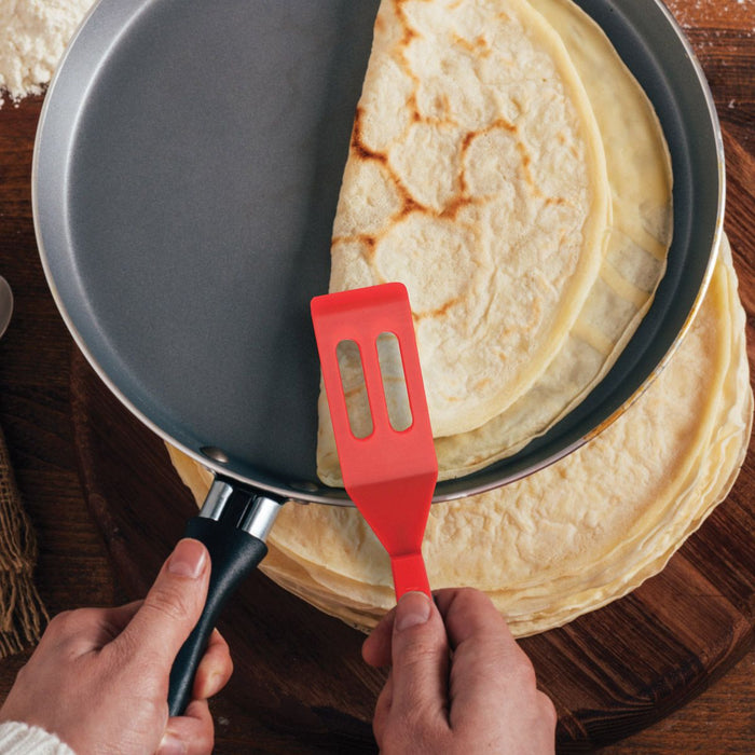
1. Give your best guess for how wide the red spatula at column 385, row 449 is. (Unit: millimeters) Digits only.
42
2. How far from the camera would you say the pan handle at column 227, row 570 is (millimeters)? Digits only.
511
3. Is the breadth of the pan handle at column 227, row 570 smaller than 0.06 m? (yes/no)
Yes.
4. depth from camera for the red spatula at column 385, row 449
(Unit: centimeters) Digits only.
51.0
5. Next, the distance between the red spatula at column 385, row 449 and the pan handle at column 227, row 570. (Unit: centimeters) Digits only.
8.6
